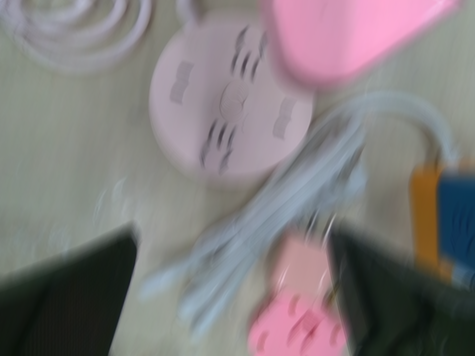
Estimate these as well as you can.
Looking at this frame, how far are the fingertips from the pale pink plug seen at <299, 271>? 3.3 in.
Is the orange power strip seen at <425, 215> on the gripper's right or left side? Right.
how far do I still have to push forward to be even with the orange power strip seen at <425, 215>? 2.0 in.
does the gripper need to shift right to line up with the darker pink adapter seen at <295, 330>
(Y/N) Y.
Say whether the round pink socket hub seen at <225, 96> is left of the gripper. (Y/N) Y.
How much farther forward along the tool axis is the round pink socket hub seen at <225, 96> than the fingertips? 3.4 in.
